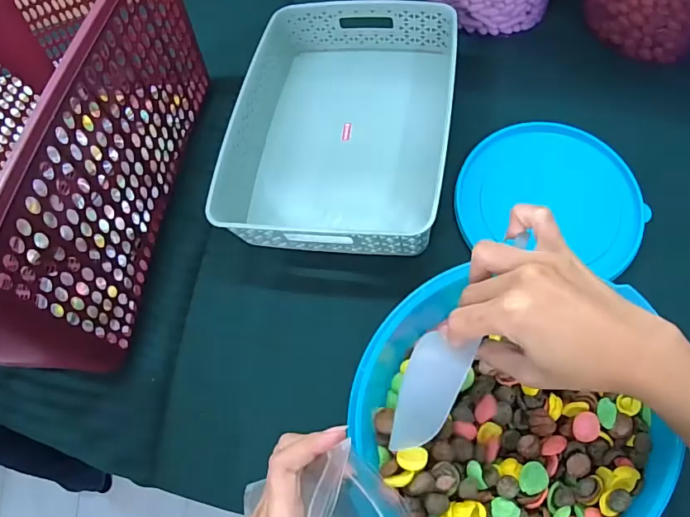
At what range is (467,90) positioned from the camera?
585 millimetres

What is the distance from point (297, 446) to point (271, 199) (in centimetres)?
37.4

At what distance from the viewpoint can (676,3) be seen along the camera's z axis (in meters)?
0.44

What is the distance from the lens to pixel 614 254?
462mm

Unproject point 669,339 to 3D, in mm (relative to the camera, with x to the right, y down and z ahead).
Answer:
(157, 35, 208)

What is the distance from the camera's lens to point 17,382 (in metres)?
0.58

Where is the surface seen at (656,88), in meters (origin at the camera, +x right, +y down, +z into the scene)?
(0.384, -0.232, 0.531)

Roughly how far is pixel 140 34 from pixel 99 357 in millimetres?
357

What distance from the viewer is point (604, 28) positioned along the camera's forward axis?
55.2cm

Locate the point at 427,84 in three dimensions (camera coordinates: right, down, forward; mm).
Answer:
(96, -215, 589)

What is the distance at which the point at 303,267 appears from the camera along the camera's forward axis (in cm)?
54.4

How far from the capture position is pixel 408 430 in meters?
0.28

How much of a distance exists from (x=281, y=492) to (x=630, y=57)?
25.38 inches

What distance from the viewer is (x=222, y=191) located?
0.52 meters

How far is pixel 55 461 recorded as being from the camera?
1055 mm
